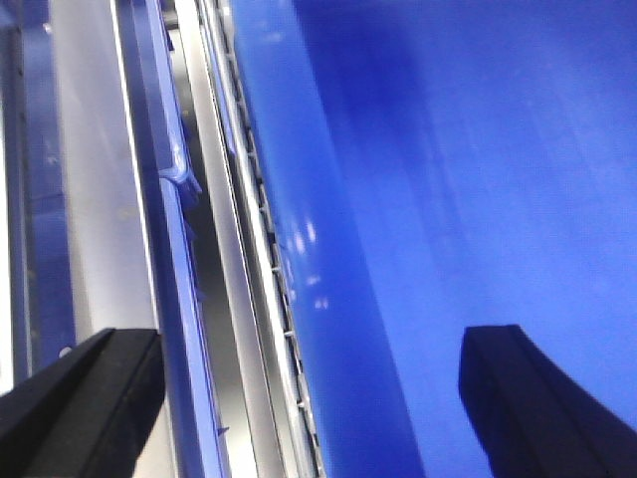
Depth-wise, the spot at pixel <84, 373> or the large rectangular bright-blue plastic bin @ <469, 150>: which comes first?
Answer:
The spot at pixel <84, 373>.
